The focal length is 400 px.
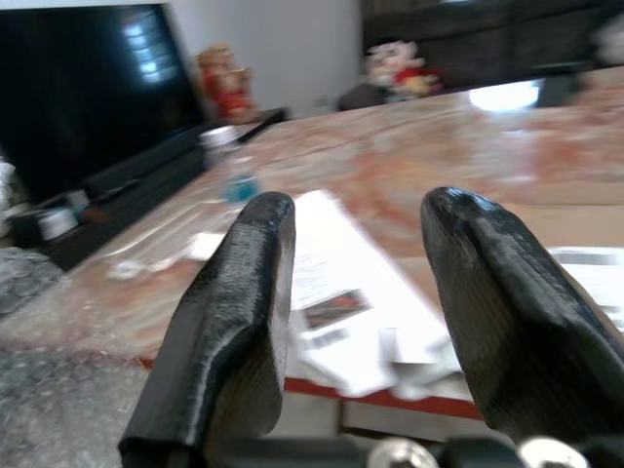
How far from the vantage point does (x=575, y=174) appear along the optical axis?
0.447 metres

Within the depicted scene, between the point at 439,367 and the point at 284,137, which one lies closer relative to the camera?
the point at 439,367

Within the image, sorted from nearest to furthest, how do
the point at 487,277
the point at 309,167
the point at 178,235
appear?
1. the point at 487,277
2. the point at 178,235
3. the point at 309,167

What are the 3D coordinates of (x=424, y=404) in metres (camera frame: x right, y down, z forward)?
(0.071, 0.109, 0.243)

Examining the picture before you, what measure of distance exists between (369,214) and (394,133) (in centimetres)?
36.3

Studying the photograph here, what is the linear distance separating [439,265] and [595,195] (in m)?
0.406

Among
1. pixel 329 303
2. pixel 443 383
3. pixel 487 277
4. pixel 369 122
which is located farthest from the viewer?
pixel 369 122

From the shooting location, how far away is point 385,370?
0.247 m

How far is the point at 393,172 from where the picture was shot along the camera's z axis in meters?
0.584

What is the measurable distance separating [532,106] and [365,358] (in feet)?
2.213

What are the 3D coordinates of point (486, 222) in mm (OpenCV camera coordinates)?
(31, -1, 70)

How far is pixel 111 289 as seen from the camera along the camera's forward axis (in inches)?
18.73

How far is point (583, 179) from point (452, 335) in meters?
0.448

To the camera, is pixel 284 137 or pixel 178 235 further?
pixel 284 137

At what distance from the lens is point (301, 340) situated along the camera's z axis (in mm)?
280

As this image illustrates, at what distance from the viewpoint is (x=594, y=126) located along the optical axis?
0.561 meters

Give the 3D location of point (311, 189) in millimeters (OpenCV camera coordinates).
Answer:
(1, -59, 601)

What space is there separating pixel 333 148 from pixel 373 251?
0.431 m

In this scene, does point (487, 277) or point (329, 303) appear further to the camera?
point (329, 303)

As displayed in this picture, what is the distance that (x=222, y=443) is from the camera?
56 mm

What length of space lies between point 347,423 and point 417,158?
27.88 inches

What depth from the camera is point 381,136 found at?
2.572ft

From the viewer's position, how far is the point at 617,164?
1.462 ft
